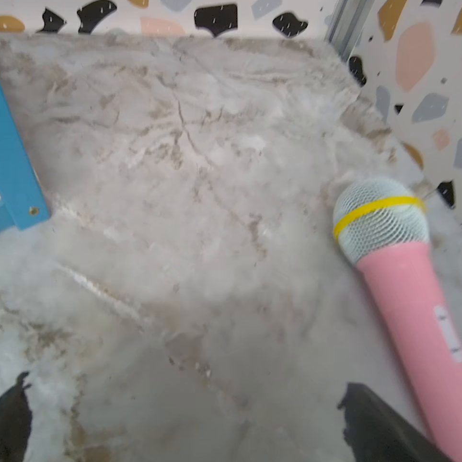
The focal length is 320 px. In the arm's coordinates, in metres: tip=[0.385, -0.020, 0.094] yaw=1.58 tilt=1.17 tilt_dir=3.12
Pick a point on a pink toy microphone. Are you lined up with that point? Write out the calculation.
Pink toy microphone: pixel (409, 306)
Spot straight below the gripper: (178, 443)
Gap right in the image ~ 0.119 m
Gap up in the image ~ 0.056 m
Image right, in the arm's axes = (cos(yaw), sin(yaw)) = (cos(1.58), sin(1.58)) = (-0.009, 1.000)
Image up, in the arm's axes = (-sin(yaw), cos(yaw)) = (-1.000, -0.009)
Move = gap right * image right + gap up * image up = 0.119 * (-0.009, 1.000) + 0.056 * (-1.000, -0.009) = (-0.057, 0.118) m
Goal = tip + move = (0.385, -0.020) + (-0.057, 0.118) = (0.328, 0.098) m
Distance to move = sqrt((-0.057)**2 + 0.118**2) = 0.131 m
Lined up (within 0.02 m)? 0.131 >= 0.02, so no
